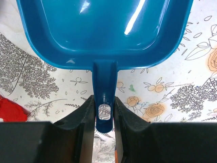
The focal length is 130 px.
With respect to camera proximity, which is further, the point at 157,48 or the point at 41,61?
the point at 41,61

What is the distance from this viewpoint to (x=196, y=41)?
13.2cm

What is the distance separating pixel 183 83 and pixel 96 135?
16.3 cm

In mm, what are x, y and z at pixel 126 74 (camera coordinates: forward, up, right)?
(158, 9, 24)

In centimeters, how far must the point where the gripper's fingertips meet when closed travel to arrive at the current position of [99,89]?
2.8

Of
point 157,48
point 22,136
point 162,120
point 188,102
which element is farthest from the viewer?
point 162,120

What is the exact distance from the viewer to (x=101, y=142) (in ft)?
0.824

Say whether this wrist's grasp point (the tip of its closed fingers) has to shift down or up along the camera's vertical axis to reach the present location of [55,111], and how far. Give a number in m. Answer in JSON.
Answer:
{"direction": "down", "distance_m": 0.025}

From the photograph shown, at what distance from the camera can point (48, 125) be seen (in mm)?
37

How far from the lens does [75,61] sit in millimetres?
117

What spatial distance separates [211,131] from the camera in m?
0.032

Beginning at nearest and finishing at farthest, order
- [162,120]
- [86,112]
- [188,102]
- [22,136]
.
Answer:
[22,136]
[86,112]
[188,102]
[162,120]

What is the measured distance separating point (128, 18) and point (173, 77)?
0.091 m

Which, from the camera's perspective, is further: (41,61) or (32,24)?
(41,61)

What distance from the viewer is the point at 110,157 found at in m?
0.288

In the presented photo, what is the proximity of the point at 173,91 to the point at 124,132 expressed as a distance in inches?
5.32

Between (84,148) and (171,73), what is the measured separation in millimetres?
129

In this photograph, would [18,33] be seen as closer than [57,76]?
Yes

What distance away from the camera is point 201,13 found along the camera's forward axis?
117 millimetres

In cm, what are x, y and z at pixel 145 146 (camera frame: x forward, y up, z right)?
(4.2, -2.0, 1.3)

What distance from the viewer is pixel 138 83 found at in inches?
6.53

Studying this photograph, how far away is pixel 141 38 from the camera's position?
0.125 meters

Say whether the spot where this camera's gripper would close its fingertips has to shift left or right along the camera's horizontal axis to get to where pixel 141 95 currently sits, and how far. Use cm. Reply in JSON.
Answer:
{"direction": "right", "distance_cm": 4.9}

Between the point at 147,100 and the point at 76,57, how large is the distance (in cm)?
11.4

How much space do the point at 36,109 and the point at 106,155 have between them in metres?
0.179

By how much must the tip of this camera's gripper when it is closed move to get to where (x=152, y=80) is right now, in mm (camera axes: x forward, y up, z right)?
(13, 20, 58)

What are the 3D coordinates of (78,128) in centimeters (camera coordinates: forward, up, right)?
(6.1, -2.1, -1.3)
